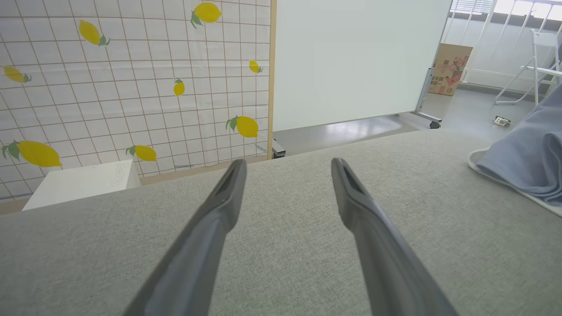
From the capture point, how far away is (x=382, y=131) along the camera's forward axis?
1303 mm

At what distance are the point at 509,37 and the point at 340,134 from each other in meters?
2.495

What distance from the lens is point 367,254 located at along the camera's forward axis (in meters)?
0.065

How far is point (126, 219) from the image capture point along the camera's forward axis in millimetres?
189

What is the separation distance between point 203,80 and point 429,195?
625mm

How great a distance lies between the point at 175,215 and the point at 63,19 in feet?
1.922

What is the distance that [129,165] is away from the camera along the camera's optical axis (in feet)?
2.052

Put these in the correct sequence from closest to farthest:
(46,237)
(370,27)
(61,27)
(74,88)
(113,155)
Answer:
1. (46,237)
2. (61,27)
3. (74,88)
4. (113,155)
5. (370,27)

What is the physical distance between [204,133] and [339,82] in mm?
707

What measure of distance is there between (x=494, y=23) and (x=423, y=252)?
128.67 inches

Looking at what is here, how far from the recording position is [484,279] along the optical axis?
0.147 m

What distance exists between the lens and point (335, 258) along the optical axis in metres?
0.160

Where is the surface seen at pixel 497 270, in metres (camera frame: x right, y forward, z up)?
(0.167, 0.154, -0.094)

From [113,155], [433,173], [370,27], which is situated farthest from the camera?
[370,27]

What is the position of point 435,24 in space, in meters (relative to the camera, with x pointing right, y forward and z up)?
(0.872, 1.163, 0.705)

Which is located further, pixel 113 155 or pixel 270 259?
pixel 113 155

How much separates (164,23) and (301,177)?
1.828 feet

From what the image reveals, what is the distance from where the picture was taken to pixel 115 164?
628mm

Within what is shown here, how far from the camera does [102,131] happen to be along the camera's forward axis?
0.585 m

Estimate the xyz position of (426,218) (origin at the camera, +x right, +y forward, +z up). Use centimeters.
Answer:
(14.0, 20.1, -6.6)

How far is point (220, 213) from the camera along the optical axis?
77 millimetres

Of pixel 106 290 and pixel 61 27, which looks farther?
pixel 61 27
